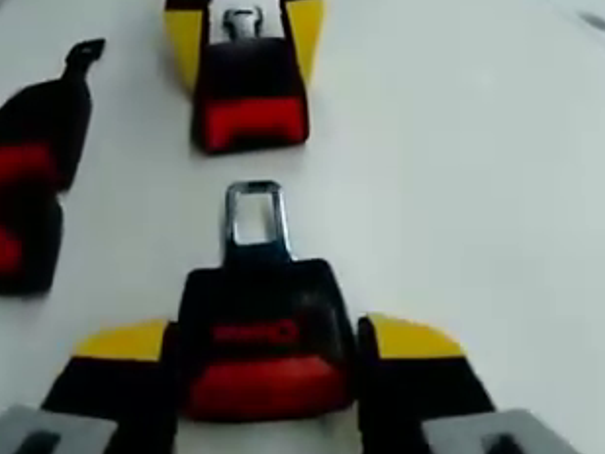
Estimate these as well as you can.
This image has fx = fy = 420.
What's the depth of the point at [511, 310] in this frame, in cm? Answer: 13.8 cm.
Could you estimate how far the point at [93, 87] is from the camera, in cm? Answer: 22.1 cm.
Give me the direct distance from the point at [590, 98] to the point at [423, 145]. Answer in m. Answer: 0.142 m.
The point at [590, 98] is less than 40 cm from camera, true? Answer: Yes.
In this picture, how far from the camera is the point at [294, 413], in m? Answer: 0.105 m.
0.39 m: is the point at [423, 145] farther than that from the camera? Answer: No.
